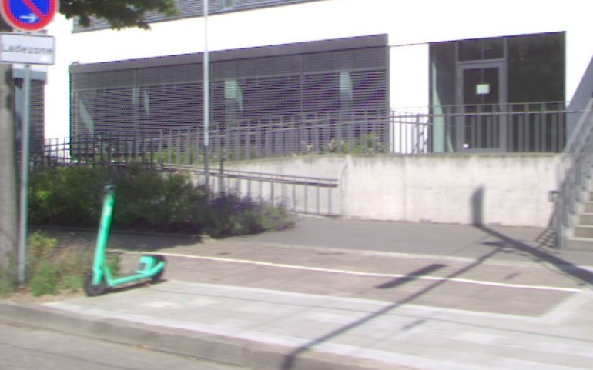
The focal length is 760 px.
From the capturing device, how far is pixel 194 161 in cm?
1831

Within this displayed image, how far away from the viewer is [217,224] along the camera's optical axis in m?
13.5

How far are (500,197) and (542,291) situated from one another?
6119mm

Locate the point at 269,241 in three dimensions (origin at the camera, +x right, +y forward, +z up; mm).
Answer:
(-427, 12221, -862)

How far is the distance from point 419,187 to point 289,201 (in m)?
3.17

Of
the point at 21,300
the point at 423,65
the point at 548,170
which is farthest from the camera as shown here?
the point at 423,65

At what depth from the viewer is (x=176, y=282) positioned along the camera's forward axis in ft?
29.5

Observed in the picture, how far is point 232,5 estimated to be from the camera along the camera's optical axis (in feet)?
75.6

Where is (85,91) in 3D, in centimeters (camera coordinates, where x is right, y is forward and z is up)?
(-784, 2862, 335)

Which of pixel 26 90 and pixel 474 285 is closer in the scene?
pixel 474 285

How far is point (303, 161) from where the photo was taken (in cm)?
1641

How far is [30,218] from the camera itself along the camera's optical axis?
16.0 meters

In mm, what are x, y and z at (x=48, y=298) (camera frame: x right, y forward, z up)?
(-2587, 8161, -1141)

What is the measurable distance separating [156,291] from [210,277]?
45.3 inches

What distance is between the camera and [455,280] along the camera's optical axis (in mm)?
8692

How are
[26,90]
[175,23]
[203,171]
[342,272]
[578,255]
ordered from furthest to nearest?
1. [26,90]
2. [175,23]
3. [203,171]
4. [578,255]
5. [342,272]

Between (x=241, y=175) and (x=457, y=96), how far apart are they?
8.02m

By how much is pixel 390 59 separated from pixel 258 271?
11.5m

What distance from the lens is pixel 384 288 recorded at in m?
8.34

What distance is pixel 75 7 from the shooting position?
38.9 ft

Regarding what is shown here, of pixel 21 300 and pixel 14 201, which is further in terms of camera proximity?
pixel 14 201

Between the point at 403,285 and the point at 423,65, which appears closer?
the point at 403,285

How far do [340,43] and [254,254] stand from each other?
10.7 m
